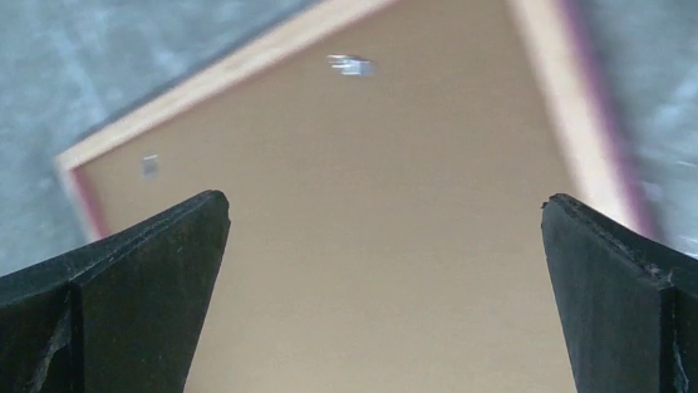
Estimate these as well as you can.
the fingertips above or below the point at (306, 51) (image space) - below
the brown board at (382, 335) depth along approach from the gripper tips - 4 cm
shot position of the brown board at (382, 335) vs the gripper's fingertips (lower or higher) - lower
